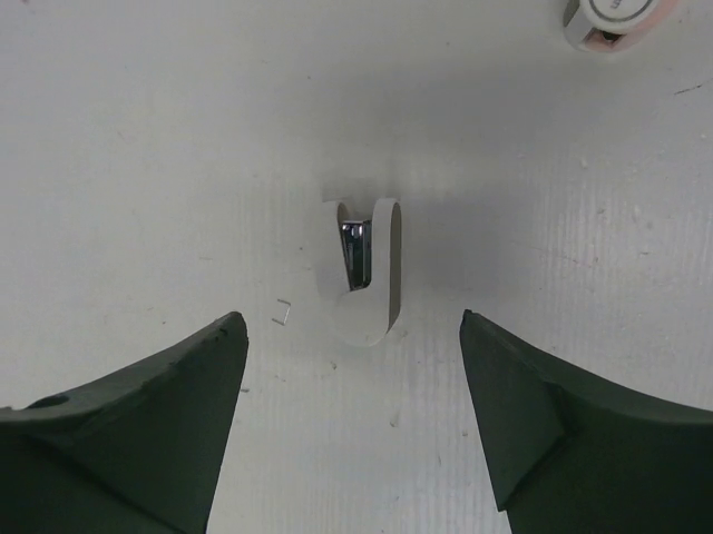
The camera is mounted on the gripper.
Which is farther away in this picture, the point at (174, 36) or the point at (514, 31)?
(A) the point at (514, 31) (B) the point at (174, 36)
B
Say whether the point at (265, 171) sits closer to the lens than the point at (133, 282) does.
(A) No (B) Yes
B
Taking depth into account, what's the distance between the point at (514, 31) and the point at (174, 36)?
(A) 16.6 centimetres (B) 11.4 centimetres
A
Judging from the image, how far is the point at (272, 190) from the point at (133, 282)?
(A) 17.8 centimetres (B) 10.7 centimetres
B
